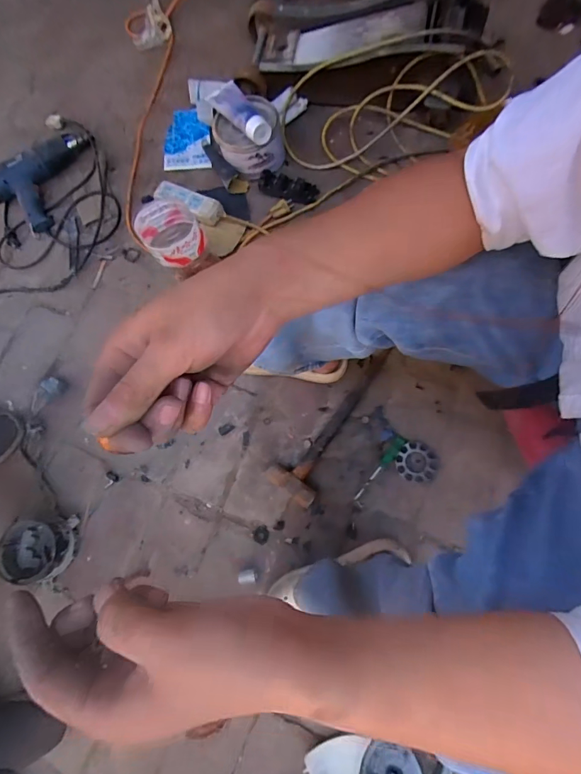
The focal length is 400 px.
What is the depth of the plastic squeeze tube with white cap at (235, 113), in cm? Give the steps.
Edges: (217, 89), (266, 144)
Real size across the view ≈ 15.9 cm
Apparent size = √((266 - 217)² + (144 - 89)²) = 74 px
Distance from the camera = focal length × real size / apparent size = 400 × 15.9 / 74 = 85.9 cm
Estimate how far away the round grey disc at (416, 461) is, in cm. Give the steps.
Edges: (394, 461), (438, 461)
Real size across the view ≈ 8.5 cm
Apparent size = 438 - 394 = 44 px
Distance from the camera = focal length × real size / apparent size = 400 × 8.5 / 44 = 77.3 cm
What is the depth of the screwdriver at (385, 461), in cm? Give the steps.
Edges: (399, 434), (356, 503)
Real size across the view ≈ 15.6 cm
Apparent size = √((399 - 356)² + (503 - 434)²) = 81 px
Distance from the camera = focal length × real size / apparent size = 400 × 15.6 / 81 = 77.0 cm
